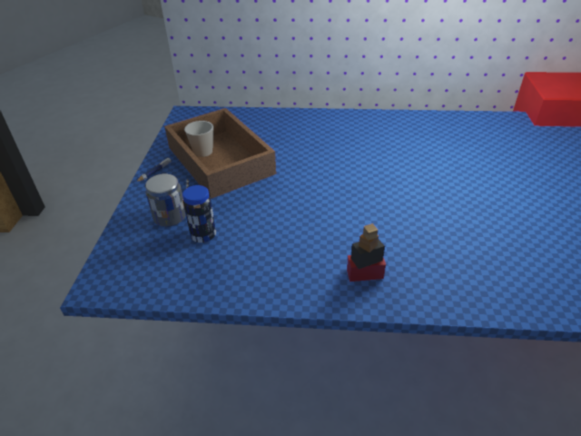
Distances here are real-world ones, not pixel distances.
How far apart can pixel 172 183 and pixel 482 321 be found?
73.7cm

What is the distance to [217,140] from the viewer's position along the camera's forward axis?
1.460 meters

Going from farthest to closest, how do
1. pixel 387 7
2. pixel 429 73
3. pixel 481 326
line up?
pixel 429 73 → pixel 387 7 → pixel 481 326

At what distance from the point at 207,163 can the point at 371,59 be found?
0.672m

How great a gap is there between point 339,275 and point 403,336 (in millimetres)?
834

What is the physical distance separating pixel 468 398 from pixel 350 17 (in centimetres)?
128.8

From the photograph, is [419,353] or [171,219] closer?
[171,219]

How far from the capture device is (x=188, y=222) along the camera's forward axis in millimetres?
1081

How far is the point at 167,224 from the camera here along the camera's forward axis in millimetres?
1150

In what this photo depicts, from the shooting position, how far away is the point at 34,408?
1556 millimetres

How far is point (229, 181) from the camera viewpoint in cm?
124.3

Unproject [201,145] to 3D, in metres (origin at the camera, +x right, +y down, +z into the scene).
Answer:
(-0.257, -0.207, 1.359)

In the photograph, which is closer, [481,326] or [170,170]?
[481,326]

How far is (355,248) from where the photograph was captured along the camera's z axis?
3.163 ft

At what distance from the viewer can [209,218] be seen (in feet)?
3.531

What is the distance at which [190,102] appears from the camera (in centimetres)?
174.5

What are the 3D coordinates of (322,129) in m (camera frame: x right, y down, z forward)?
(0.102, -0.281, 1.502)
